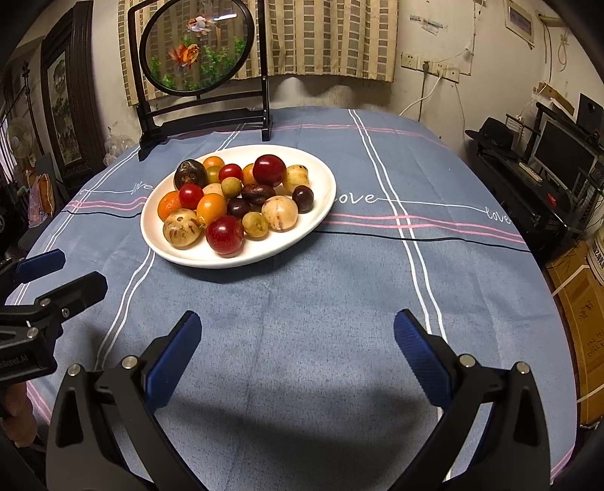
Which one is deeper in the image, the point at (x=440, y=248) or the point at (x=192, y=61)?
The point at (x=192, y=61).
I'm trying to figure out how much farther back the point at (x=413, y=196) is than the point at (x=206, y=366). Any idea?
13.7 cm.
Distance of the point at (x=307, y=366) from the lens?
16.0 cm.
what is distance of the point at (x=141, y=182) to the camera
34.1 cm.
